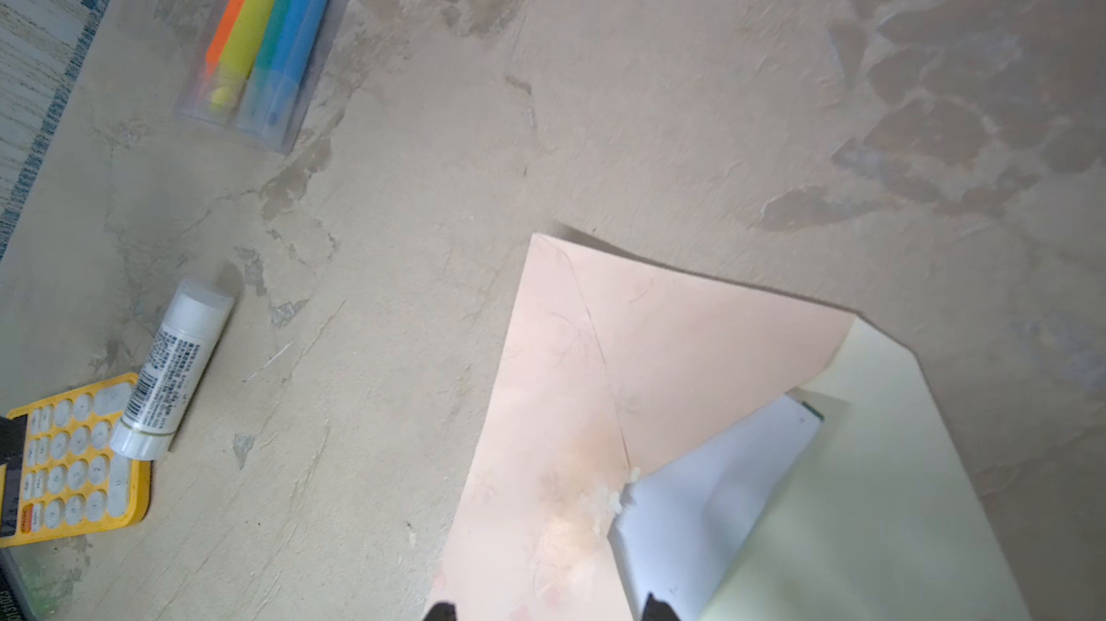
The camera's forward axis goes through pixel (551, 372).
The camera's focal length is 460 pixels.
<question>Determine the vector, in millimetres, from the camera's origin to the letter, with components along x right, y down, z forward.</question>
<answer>(49, 36, 149)</answer>
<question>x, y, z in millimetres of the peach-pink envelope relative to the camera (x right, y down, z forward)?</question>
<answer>(2, 8, 174)</answer>
